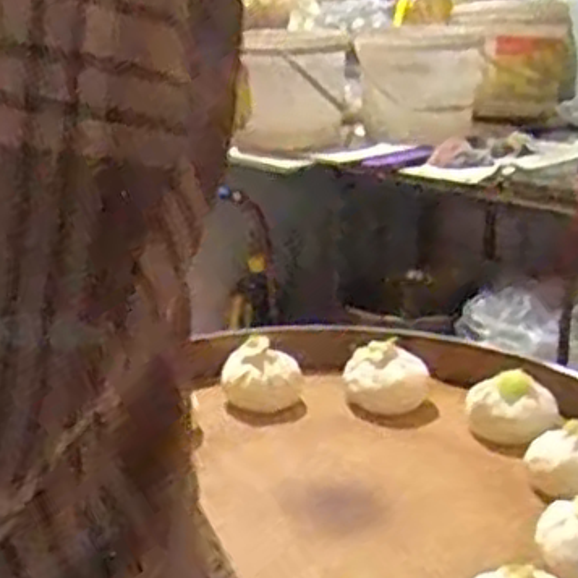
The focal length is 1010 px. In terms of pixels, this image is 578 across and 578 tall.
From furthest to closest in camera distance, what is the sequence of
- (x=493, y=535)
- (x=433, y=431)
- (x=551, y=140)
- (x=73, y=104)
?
(x=551, y=140), (x=433, y=431), (x=493, y=535), (x=73, y=104)

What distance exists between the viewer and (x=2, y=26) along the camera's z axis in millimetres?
146

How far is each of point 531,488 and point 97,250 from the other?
1.967 feet

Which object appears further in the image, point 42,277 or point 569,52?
point 569,52

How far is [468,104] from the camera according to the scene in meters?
1.818

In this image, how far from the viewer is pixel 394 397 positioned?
85.6 cm

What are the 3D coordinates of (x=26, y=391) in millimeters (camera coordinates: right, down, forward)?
(-41, 16, 156)

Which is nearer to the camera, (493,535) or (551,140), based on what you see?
(493,535)

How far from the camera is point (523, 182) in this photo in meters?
1.514

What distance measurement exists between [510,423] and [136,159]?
656 mm

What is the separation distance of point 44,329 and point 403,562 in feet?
1.838

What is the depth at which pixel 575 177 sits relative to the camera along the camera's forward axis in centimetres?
145.8

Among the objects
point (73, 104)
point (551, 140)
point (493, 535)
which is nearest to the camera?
point (73, 104)

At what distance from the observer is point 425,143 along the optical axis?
1.812 meters

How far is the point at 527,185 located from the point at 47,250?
1418 millimetres

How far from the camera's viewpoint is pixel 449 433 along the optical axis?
801 mm

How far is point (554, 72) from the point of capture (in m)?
1.865

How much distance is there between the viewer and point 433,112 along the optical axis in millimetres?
1844

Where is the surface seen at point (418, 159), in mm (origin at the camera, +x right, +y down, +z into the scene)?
(220, -220, 1755)

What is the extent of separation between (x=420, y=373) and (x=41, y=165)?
0.722 m

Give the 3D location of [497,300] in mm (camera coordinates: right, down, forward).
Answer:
(323, 18, 1590)

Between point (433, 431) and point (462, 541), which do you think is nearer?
point (462, 541)
